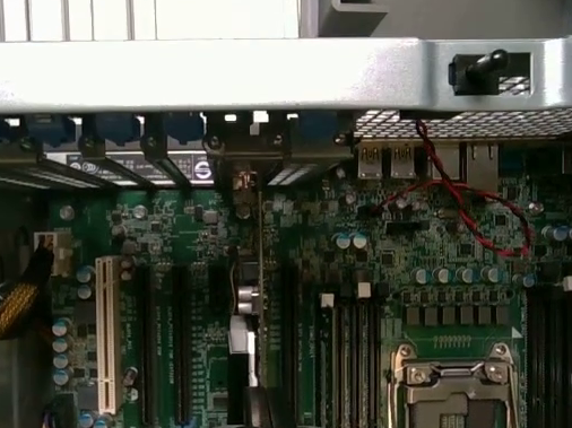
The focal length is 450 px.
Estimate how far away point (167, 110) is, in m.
0.10
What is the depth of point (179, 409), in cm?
25.5
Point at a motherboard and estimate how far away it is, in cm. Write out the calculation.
Pixel: (393, 328)
Edges: (52, 329), (534, 318)
Size in pixels = sqrt((534 - 52)^2 + (329 - 318)^2) = 482 px
True size: about 27.6 cm
Depth = focal length * true size / size in pixels = 450 * 27.6 / 482 = 25.8 cm
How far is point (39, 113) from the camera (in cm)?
10.5
